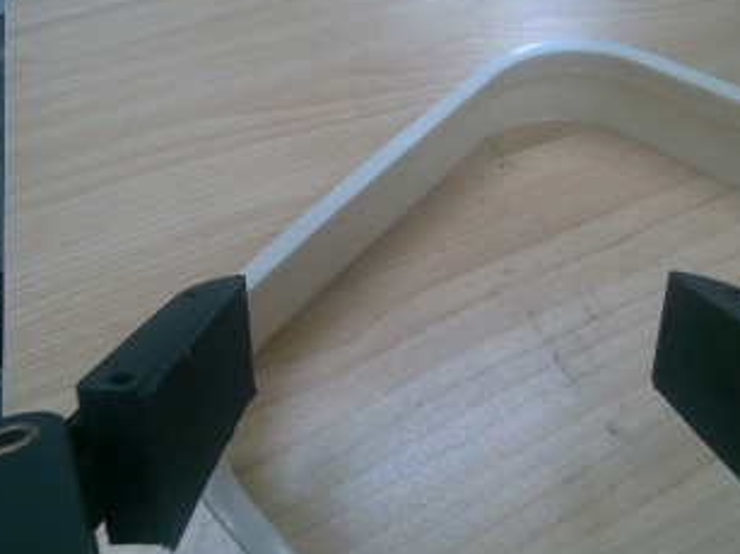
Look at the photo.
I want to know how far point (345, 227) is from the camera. 14.9 cm
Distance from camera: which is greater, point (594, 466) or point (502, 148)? point (502, 148)
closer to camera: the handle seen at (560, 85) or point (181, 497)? point (181, 497)
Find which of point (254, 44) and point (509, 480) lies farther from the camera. point (254, 44)
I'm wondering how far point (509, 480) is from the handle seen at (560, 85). 13.0 cm
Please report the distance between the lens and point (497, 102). 18.0 cm
